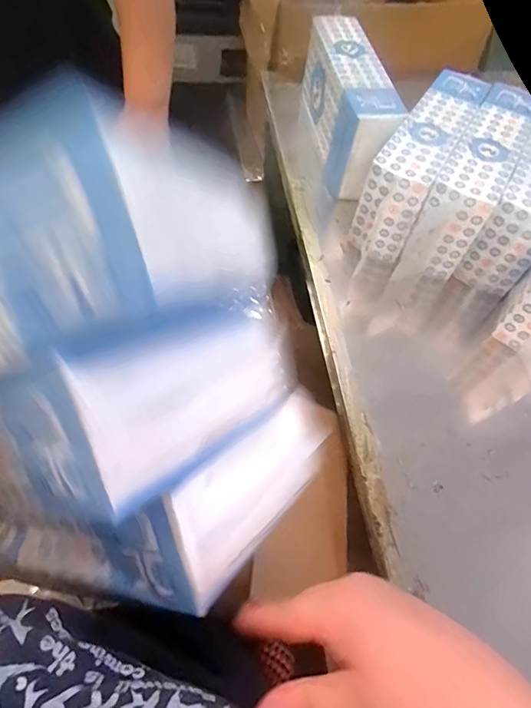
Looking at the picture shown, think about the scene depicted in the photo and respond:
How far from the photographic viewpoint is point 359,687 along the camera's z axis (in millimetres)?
212

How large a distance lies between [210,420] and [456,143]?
607 millimetres

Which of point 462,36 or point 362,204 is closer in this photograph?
point 362,204

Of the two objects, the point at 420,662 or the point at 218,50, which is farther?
the point at 218,50

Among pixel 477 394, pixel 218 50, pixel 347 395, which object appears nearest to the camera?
pixel 347 395

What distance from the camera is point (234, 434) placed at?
0.926 feet

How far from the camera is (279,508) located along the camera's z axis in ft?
1.048

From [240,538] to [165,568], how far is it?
0.165ft

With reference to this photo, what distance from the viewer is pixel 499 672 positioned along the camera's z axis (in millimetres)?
206

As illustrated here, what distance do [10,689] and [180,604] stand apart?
0.329ft

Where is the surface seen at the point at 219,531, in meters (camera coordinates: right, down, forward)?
(-0.029, 0.111, 0.270)

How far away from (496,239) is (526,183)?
0.263 feet

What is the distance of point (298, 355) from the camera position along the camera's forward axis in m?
1.244

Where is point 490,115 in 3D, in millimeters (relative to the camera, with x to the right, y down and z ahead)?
(357, -377, 684)

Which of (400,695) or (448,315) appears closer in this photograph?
(400,695)

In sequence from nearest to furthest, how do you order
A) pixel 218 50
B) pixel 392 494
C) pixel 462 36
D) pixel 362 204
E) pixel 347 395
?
pixel 392 494
pixel 347 395
pixel 362 204
pixel 462 36
pixel 218 50

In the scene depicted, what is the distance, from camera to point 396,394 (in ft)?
2.735

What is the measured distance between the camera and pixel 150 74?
648 millimetres

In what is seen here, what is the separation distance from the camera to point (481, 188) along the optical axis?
0.588m

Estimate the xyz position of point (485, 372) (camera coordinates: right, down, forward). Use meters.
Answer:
(0.358, 0.031, 0.703)

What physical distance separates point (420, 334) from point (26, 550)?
675 mm

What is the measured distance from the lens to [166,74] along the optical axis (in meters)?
0.668

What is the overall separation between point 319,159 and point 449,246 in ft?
1.106
